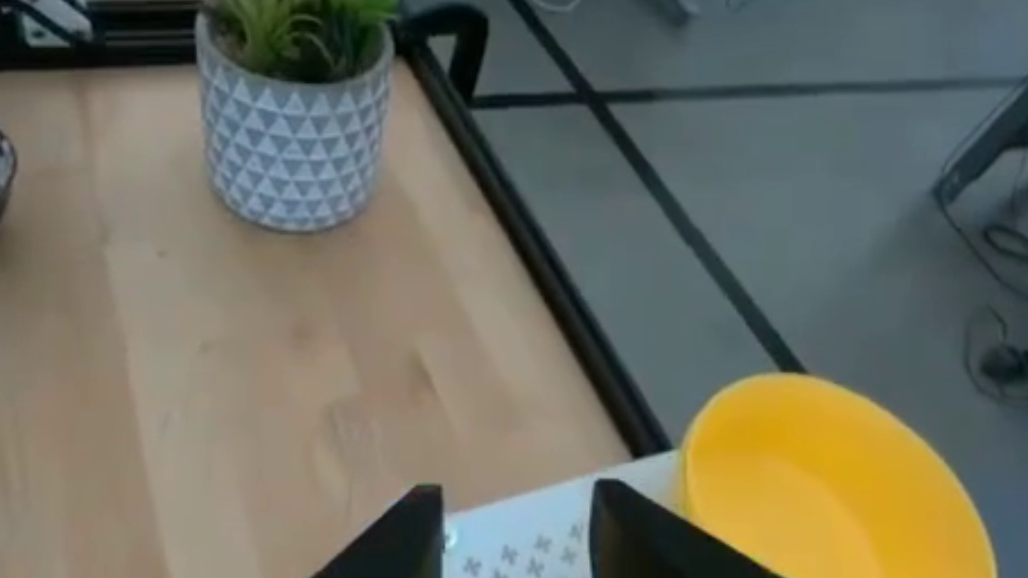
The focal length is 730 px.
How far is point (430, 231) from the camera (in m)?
0.581
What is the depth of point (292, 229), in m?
0.544
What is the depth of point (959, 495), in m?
0.277
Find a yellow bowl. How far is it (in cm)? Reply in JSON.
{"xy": [832, 518], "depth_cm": 31.1}
